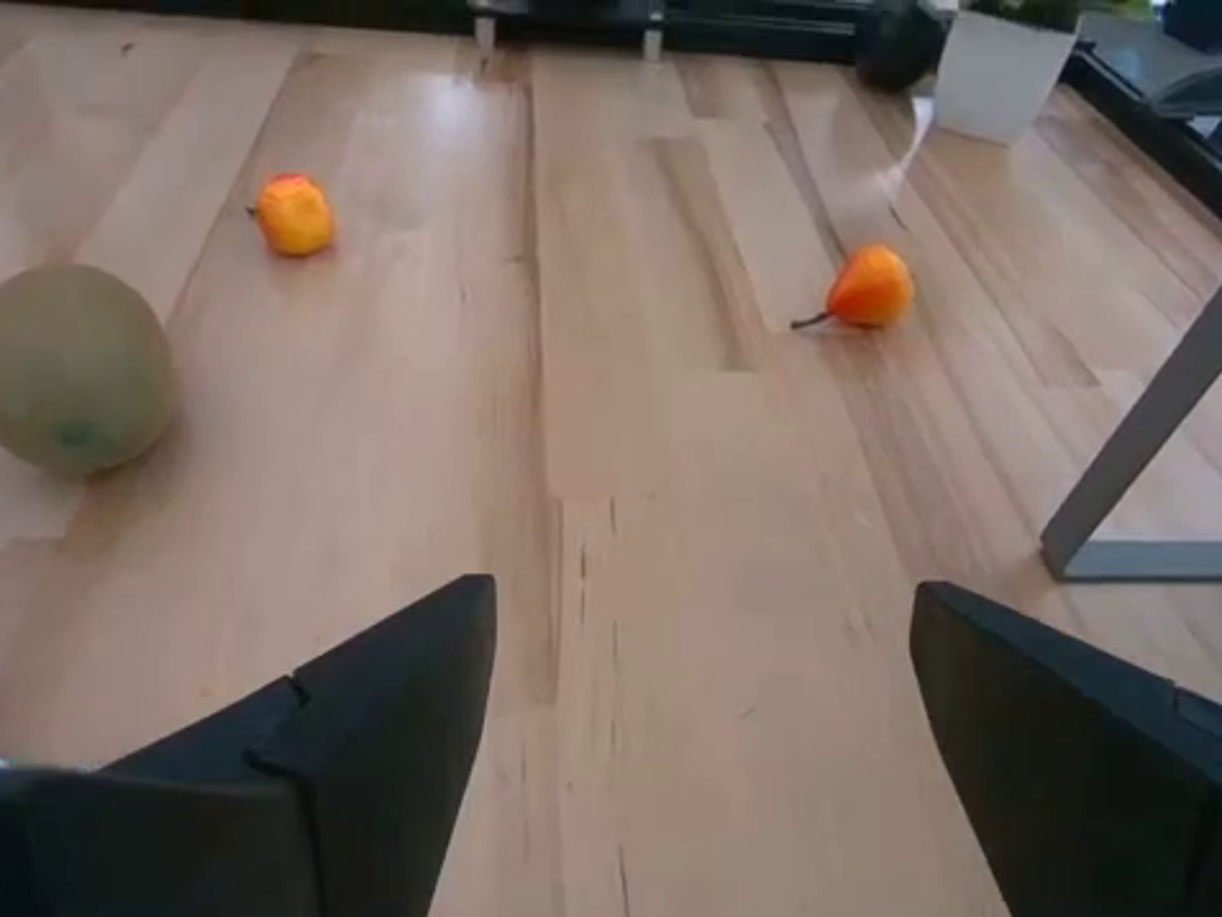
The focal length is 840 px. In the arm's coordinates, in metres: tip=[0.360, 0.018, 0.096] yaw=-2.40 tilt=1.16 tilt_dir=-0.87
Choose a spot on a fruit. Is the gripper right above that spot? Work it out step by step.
Fruit: pixel (67, 357)
Spot straight below the gripper: (644, 906)
Error right in the image ≈ -0.164 m
Error up in the image ≈ 0.118 m
Image right, in the arm's axes = (cos(yaw), sin(yaw)) = (cos(-2.40), sin(-2.40)) = (-0.737, -0.675)
Image up, in the arm's axes = (-sin(yaw), cos(yaw)) = (0.675, -0.737)
Move = error right × image right + error up × image up = -0.164 × (-0.737, -0.675) + 0.118 × (0.675, -0.737) = (0.201, 0.024) m
Target = tip + move = (0.360, 0.018) + (0.201, 0.024) = (0.561, 0.042) m
Distance to move = √(0.201² + 0.024²) = 0.202 m
Lined up (within 0.02 m)? 0.202 ≥ 0.02, so no
